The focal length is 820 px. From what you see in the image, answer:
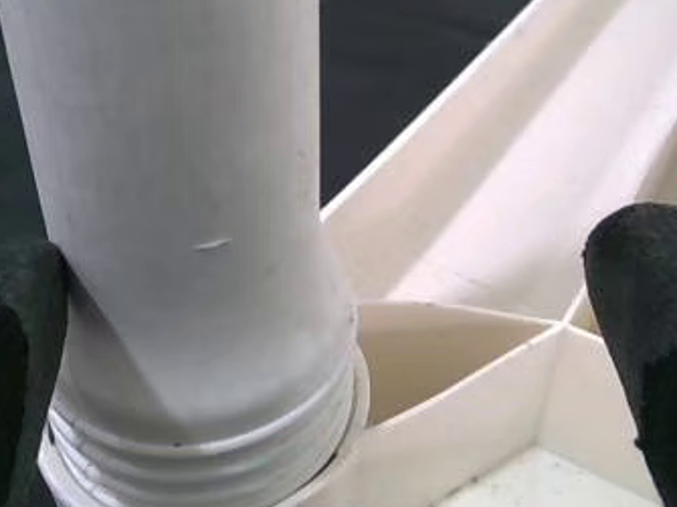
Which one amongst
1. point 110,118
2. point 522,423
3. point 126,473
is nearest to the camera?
point 110,118

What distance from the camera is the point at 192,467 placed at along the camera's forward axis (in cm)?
11.4

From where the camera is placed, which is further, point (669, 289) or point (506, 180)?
point (506, 180)

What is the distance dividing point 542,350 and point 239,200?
0.09 meters

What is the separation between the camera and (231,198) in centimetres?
9.3

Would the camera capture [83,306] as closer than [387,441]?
Yes

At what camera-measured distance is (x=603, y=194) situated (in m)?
0.25

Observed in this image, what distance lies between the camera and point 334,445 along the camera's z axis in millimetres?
129

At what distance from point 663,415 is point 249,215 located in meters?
0.05

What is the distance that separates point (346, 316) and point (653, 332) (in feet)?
0.16

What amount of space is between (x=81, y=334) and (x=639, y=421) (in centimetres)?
6.6

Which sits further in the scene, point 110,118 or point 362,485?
point 362,485

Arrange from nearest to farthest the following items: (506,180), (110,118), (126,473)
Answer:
(110,118) → (126,473) → (506,180)

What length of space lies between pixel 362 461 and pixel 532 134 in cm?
16.0

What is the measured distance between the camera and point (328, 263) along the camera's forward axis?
116 millimetres

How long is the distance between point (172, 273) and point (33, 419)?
0.02 metres

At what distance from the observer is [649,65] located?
30.7 cm

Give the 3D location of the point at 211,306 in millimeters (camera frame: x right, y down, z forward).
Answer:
(-16, 6, 101)

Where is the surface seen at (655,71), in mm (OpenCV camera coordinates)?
(115, -67, 304)

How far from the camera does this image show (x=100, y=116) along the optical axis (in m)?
0.08

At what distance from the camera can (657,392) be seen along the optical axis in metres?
0.09

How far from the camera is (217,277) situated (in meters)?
0.10

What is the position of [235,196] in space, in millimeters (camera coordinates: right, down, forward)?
(-12, -7, 94)
